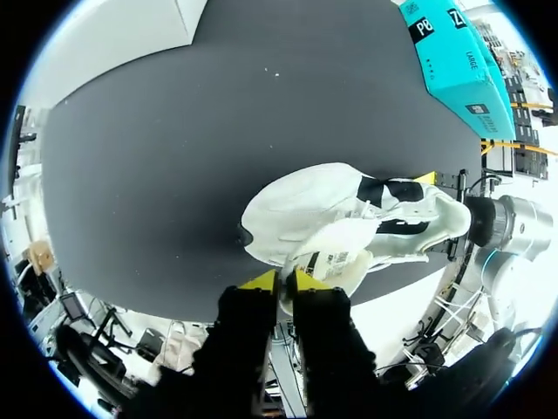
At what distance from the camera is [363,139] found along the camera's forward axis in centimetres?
21.7

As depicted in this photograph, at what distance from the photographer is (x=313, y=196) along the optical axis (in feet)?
0.53

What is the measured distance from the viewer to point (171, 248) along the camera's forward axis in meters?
0.19

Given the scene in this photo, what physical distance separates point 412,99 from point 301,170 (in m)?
0.25

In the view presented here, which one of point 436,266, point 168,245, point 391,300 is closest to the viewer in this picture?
point 168,245

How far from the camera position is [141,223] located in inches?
7.06

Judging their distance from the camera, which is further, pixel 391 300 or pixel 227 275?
pixel 391 300

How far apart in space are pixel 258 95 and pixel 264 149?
0.213 feet

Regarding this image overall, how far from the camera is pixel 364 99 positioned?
0.21m

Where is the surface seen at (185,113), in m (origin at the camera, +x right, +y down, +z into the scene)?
(-0.113, -0.102, 0.167)

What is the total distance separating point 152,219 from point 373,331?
2.32 meters

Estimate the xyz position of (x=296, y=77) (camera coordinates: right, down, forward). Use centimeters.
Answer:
(1.3, -15.2, 18.4)

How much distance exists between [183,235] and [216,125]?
13.4 centimetres

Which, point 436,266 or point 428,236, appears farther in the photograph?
point 436,266

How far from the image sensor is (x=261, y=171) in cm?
19.9

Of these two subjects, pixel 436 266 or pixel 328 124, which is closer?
pixel 328 124

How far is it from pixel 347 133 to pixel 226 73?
0.17m

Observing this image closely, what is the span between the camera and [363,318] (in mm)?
1428

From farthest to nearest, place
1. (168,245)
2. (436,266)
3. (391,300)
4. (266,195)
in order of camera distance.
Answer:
(391,300) > (436,266) > (168,245) > (266,195)

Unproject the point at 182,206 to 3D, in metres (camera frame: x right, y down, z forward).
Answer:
(-0.118, 0.003, 0.188)

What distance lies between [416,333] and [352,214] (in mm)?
3631

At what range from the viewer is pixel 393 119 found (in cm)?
22.1

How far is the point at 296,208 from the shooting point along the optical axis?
0.16m
